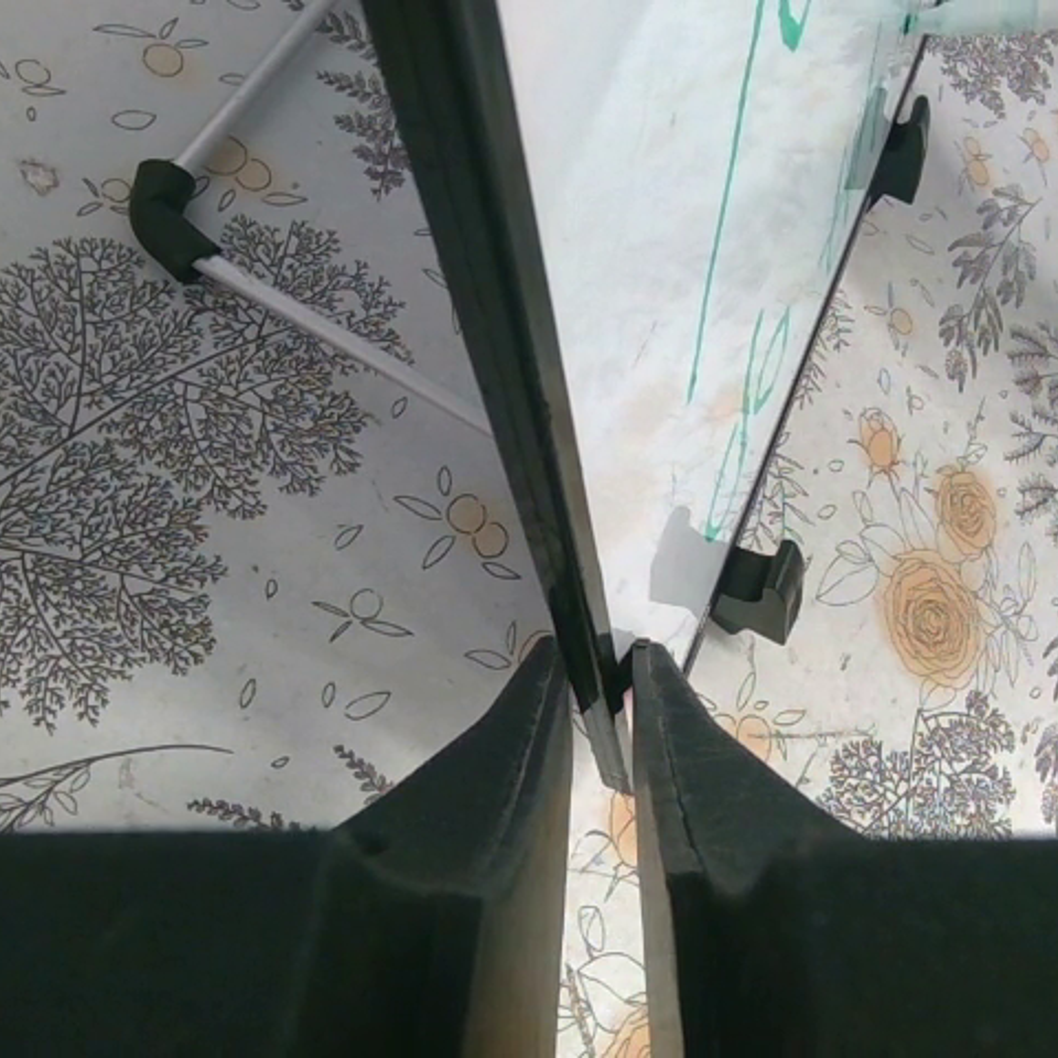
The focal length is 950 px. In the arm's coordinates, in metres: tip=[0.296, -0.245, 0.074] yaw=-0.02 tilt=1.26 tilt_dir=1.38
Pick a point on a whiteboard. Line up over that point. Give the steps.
Whiteboard: pixel (702, 109)
Where the gripper would land: (466, 716)
Offset right in the picture ≈ -0.028 m (as if seen from straight overhead; perspective puts the point's pixel right of the landing spot)
Offset up in the picture ≈ 0.036 m
Picture right, in the arm's axes = (cos(yaw), sin(yaw)) = (cos(-0.02), sin(-0.02)) = (1.000, -0.020)
Picture up, in the arm's axes = (-sin(yaw), cos(yaw)) = (0.020, 1.000)
Move = offset right × picture right + offset up × picture up = -0.028 × (1.000, -0.020) + 0.036 × (0.020, 1.000) = (-0.027, 0.037) m
New position = tip + move = (0.296, -0.245) + (-0.027, 0.037) = (0.269, -0.208) m
Distance to move = √((-0.027)² + 0.037²) = 0.046 m
Already lined up (within 0.02 m)? 0.046 ≥ 0.02, so no
